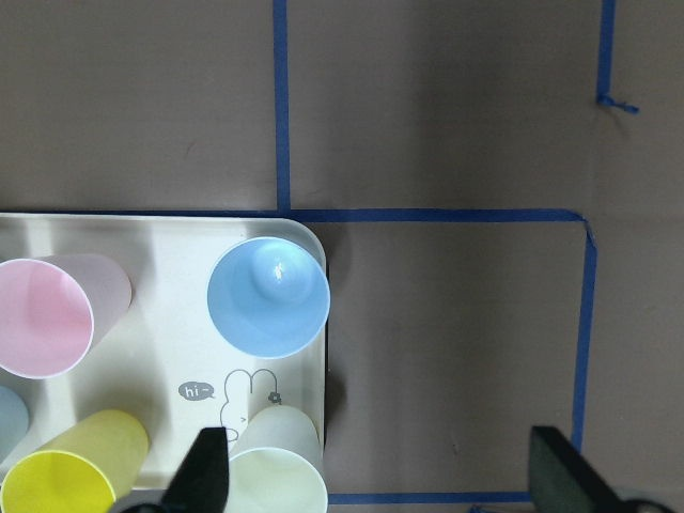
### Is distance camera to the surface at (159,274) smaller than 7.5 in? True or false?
false

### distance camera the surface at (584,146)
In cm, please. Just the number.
37.4

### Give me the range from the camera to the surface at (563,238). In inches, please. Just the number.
15.2

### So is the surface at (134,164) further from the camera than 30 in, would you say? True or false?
false

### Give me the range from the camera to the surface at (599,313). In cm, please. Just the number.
39.5

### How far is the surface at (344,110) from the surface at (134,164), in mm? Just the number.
163

